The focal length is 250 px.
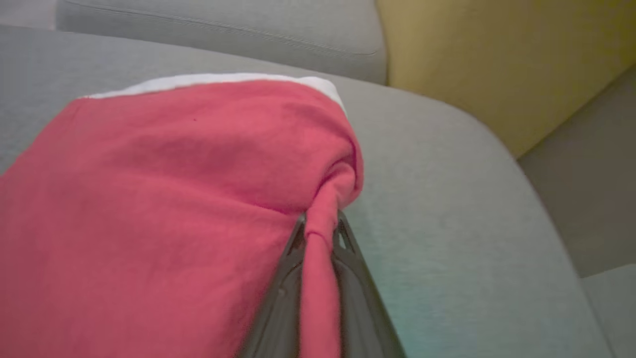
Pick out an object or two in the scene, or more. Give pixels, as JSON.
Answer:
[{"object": "folded red shorts", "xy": [164, 199]}]

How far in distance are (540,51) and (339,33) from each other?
300mm

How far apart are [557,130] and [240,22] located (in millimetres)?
610

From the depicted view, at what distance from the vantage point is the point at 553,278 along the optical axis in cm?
18.9

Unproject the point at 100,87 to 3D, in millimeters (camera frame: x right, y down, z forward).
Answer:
(-180, -92, 196)

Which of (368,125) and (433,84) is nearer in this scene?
(368,125)

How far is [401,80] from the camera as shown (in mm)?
442

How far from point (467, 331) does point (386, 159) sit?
0.139 metres

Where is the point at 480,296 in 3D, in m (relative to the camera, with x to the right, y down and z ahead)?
(0.109, 0.066, 0.163)

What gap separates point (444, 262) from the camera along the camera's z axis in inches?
6.74

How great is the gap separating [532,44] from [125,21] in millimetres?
567

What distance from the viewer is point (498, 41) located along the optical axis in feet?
1.045

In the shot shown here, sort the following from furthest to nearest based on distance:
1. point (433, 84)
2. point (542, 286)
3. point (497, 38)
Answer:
point (433, 84), point (497, 38), point (542, 286)

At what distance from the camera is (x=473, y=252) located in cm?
18.2

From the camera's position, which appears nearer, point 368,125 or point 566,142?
point 368,125

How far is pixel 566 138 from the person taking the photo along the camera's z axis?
44.8 centimetres

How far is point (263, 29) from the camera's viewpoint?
0.371 metres

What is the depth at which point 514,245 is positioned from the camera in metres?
0.197
